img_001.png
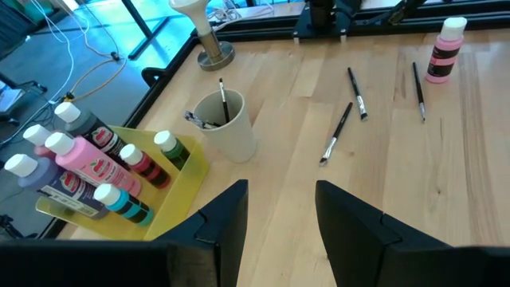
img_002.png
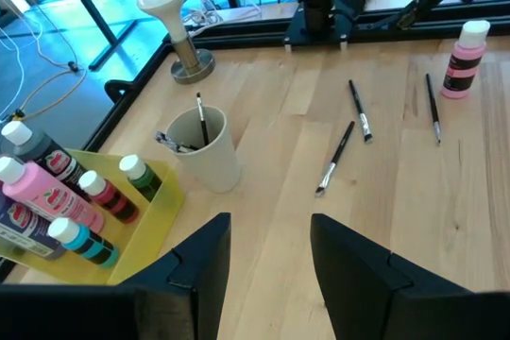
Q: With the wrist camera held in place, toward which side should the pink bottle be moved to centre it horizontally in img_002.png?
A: left
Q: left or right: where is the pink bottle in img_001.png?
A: right
